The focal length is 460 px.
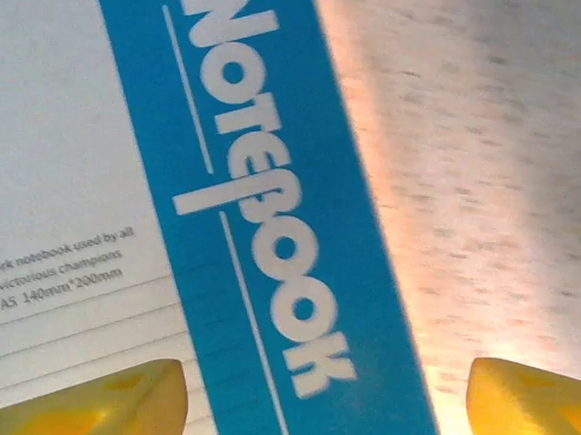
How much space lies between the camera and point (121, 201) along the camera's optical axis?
11.6cm

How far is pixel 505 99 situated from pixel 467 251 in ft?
0.148

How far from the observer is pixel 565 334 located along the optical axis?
0.119 m

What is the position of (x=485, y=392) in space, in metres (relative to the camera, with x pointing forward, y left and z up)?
(0.082, -0.036, -0.032)

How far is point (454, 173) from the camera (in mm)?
134

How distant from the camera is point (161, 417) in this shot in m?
0.083

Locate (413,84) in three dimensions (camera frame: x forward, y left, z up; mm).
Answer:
(138, -38, 41)

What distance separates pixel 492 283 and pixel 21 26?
0.148 m

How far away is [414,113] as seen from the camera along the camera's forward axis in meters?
0.140

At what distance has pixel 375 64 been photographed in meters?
0.147

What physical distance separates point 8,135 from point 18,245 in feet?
0.088

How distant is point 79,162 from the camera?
0.116 metres

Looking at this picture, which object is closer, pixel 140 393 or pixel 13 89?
pixel 140 393

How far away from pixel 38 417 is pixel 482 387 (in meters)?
0.075

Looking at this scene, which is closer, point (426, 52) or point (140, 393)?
point (140, 393)

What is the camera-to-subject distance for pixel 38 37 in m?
0.124

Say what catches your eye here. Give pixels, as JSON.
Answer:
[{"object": "notebook", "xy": [177, 219]}]

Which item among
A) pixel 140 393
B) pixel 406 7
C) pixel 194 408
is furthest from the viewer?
pixel 406 7
